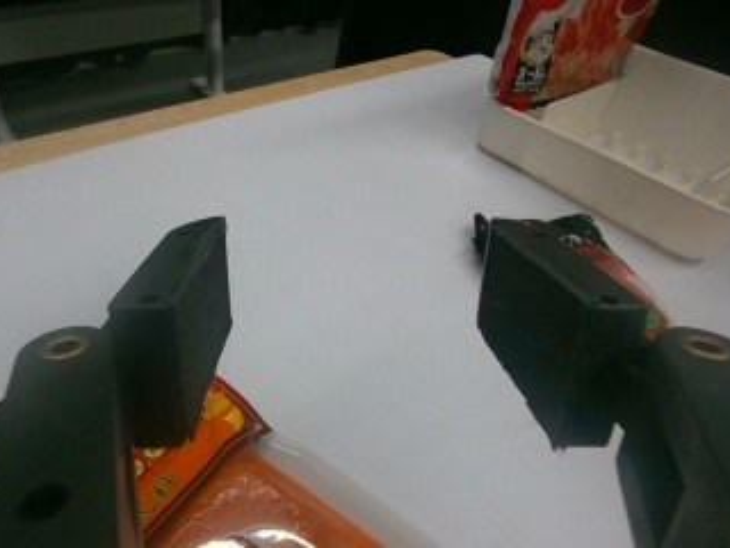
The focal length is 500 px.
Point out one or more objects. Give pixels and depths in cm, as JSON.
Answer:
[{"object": "orange packet", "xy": [256, 505], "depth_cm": 19.0}]

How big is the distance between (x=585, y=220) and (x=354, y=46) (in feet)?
4.398

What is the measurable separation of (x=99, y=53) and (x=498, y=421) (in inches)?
86.03

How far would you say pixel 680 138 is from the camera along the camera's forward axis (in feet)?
1.527

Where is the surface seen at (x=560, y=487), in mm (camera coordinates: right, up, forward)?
(91, -100, 239)

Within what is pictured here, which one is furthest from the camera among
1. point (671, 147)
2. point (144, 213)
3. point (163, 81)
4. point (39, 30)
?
point (163, 81)

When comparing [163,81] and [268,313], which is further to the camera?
[163,81]

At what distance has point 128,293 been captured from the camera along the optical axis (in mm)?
76

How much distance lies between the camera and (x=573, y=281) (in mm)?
83

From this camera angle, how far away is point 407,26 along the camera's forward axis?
4.663 ft

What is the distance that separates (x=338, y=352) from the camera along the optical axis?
0.904 feet

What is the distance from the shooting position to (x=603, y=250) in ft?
1.222

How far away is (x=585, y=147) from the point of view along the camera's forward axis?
15.57 inches

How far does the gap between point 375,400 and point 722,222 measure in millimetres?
276

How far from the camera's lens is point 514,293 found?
97 mm

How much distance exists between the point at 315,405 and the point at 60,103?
1936mm

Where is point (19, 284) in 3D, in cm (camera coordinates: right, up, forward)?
(-20.1, -0.6, 27.1)

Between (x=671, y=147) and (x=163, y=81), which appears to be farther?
(x=163, y=81)
